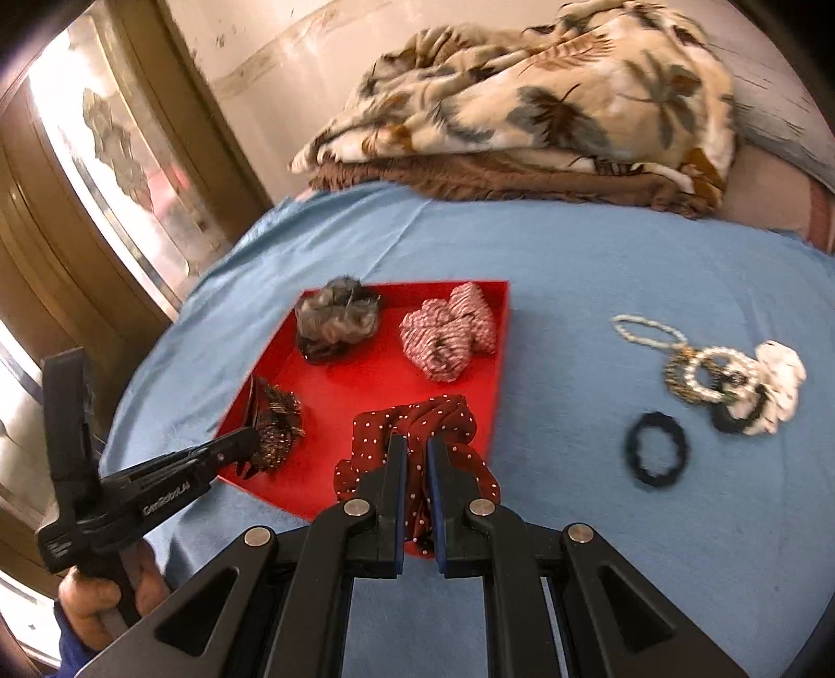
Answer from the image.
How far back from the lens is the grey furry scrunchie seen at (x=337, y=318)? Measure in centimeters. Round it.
29 cm
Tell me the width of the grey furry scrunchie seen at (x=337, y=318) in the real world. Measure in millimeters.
90 mm
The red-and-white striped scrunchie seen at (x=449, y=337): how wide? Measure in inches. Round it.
3 in
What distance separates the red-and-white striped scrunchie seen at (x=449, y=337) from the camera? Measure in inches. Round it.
10 in
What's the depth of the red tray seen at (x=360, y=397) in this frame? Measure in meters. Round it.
0.28 m
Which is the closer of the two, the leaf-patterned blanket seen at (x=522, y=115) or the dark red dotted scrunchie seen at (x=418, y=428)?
the dark red dotted scrunchie
